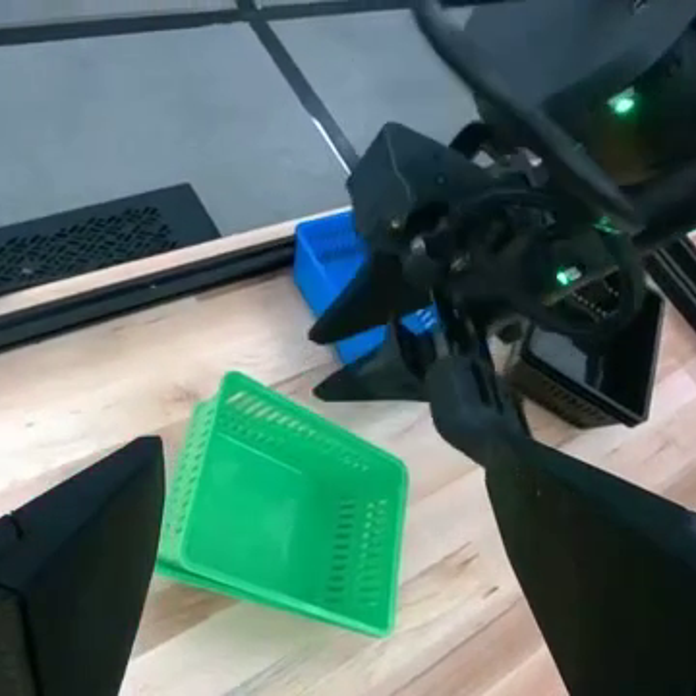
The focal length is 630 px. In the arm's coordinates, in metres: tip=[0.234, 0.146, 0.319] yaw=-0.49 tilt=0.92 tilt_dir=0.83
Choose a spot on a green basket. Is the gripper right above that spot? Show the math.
Green basket: at (287, 490)
Going straight down, the gripper lands at: (121, 650)
Error right in the image ≈ 0.103 m
Error up in the image ≈ 0.105 m
Image right, in the arm's axes = (cos(yaw), sin(yaw)) = (cos(-0.49), sin(-0.49)) = (0.882, -0.471)
Image up, in the arm's axes = (-sin(yaw), cos(yaw)) = (0.471, 0.882)
Move = error right × image right + error up × image up = 0.103 × (0.882, -0.471) + 0.105 × (0.471, 0.882) = (0.140, 0.044) m
Target = tip + move = (0.234, 0.146) + (0.140, 0.044) = (0.374, 0.190) m
Length of the move = √(0.140² + 0.044²) = 0.147 m
Lined up (within 0.02 m)? 0.147 ≥ 0.02, so no
